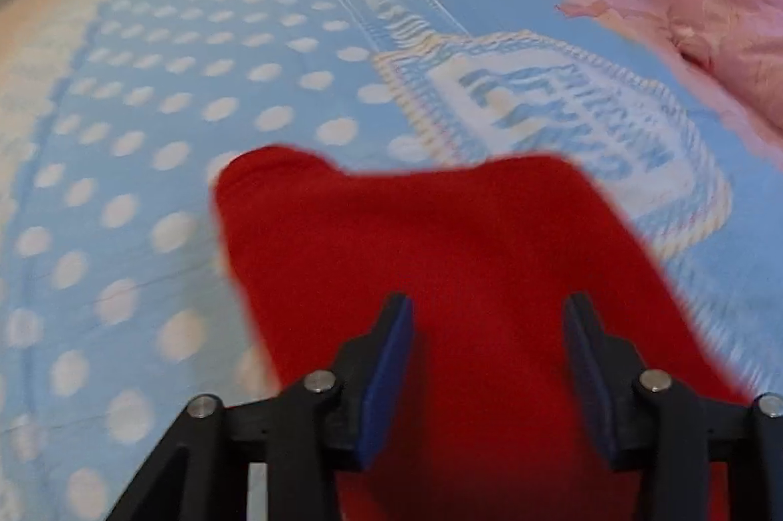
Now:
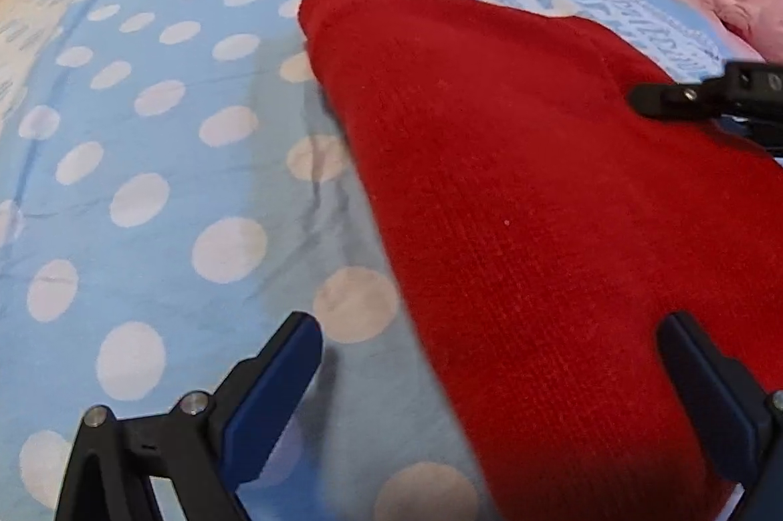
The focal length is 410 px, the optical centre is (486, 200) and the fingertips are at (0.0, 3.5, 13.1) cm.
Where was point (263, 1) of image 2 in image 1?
[189, 162]
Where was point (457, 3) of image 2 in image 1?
[359, 191]
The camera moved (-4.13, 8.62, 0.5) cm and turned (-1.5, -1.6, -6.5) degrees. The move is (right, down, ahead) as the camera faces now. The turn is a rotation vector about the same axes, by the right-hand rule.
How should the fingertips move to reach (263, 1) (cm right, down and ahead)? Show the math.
Match in image 1: (189, 162)
Lens distortion: too large to triangulate
Depth ≈ 24.0 cm
Right of the camera ≈ -16.2 cm
Down from the camera ≈ -14.5 cm
Offset = (right, down, depth) − fingertips = (-16.2, -14.5, 24.0) − (0.0, 3.5, 13.1) = (-16.2, -18.0, 10.9) cm
Between the fingers? no
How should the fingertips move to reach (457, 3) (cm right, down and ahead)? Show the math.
Match in image 1: (359, 191)
Lens distortion: too large to triangulate
Depth ≈ 19.4 cm
Right of the camera ≈ -1.5 cm
Down from the camera ≈ -10.2 cm
Offset = (right, down, depth) − fingertips = (-1.5, -10.2, 19.4) − (0.0, 3.5, 13.1) = (-1.5, -13.7, 6.3) cm
Between the fingers? no
